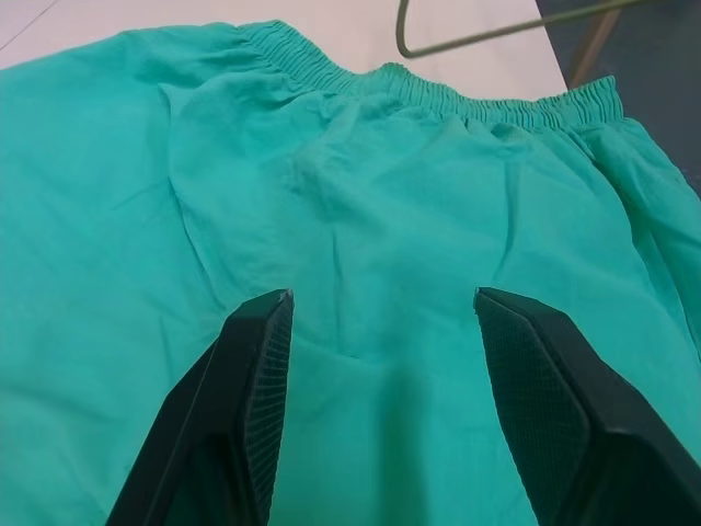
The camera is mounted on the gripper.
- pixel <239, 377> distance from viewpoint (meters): 0.069
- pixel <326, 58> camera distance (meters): 0.254
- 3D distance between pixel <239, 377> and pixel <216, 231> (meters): 0.122
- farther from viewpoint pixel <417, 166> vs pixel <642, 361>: pixel <417, 166>
